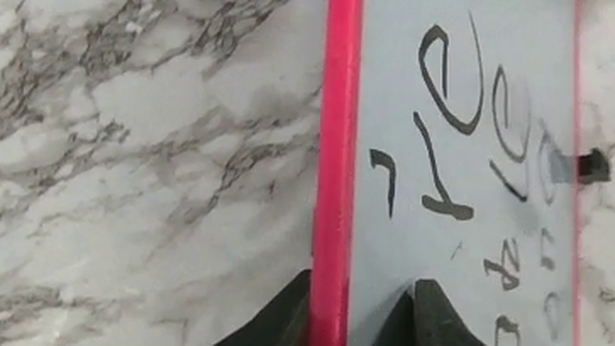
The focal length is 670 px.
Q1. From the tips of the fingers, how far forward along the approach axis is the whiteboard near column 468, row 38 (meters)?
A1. 0.078 metres

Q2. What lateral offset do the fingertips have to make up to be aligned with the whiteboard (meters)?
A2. right 0.028 metres

